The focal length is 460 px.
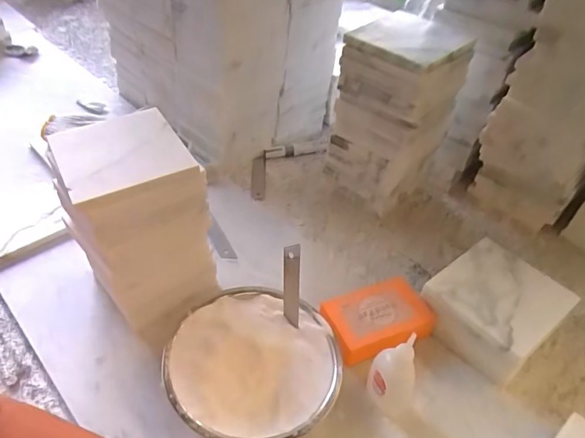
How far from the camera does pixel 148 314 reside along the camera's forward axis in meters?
0.430

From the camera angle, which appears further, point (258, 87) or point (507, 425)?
point (258, 87)

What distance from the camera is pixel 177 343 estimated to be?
389 mm

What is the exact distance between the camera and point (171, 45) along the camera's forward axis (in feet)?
1.944

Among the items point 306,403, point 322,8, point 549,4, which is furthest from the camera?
point 322,8

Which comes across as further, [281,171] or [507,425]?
[281,171]

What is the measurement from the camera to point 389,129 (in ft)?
1.741

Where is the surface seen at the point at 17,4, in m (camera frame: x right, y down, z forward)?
(-0.668, -0.519, 1.104)

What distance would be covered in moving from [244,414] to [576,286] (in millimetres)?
401

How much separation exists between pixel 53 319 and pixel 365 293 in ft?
1.048

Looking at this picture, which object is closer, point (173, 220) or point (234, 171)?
point (173, 220)

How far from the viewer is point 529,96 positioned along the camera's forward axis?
510 mm

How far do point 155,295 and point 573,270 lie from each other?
1.533ft

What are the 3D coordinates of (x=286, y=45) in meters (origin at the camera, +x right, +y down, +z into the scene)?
(-0.009, -0.221, 0.612)

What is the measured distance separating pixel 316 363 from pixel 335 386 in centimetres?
3.0

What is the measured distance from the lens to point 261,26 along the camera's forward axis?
0.549m

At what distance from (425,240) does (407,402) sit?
22.2 cm

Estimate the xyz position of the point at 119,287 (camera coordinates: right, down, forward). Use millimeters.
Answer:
(-156, 61, 402)

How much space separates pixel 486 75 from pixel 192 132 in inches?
15.12

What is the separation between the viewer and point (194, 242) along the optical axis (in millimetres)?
434

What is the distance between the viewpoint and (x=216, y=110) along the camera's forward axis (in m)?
0.616

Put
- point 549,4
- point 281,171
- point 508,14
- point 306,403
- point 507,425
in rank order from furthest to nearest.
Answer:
point 281,171, point 508,14, point 549,4, point 507,425, point 306,403

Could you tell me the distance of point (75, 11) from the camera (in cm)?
102.7
